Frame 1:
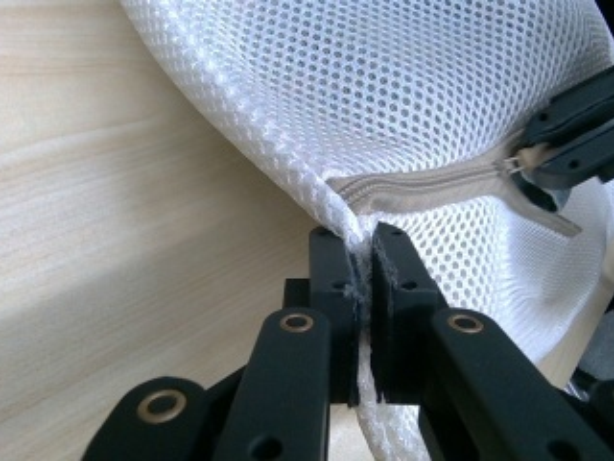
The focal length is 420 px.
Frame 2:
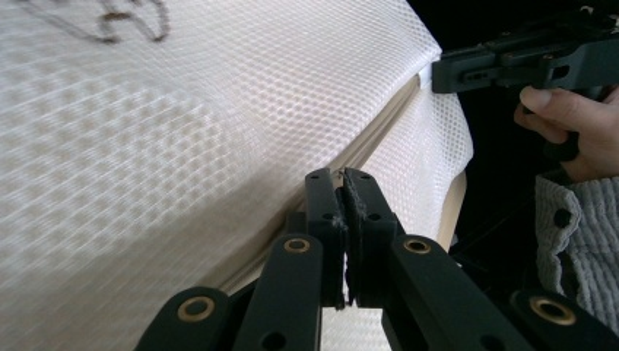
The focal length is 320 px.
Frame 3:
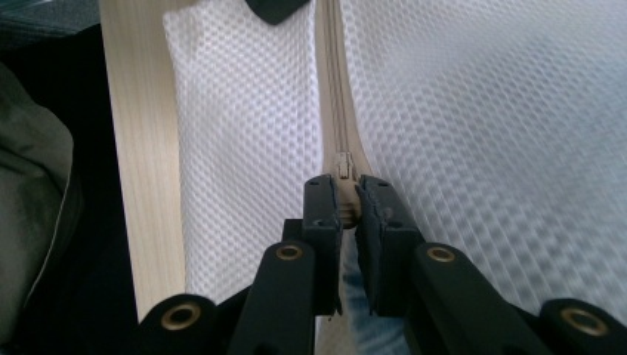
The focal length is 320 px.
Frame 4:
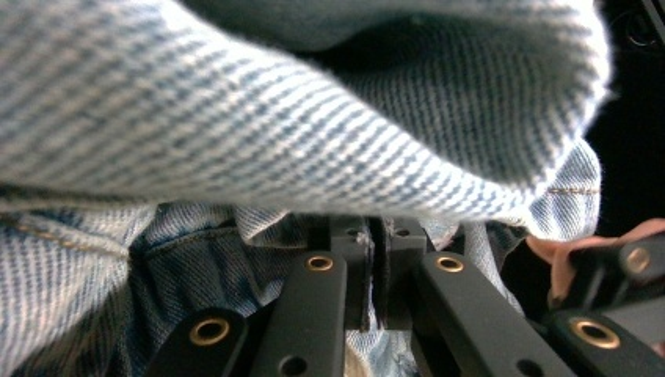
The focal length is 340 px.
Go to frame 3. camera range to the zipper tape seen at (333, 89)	13.2 centimetres
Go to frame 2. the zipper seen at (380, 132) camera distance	18.0 centimetres
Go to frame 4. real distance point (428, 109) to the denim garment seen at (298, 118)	4.6 centimetres
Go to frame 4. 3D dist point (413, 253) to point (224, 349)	4.6 centimetres
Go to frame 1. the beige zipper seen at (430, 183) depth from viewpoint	16.7 centimetres
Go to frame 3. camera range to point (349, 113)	12.8 centimetres
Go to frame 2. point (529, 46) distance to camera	20.0 centimetres
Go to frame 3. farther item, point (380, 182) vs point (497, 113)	point (497, 113)
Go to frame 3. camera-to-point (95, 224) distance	30.6 centimetres
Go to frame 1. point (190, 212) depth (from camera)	17.0 centimetres
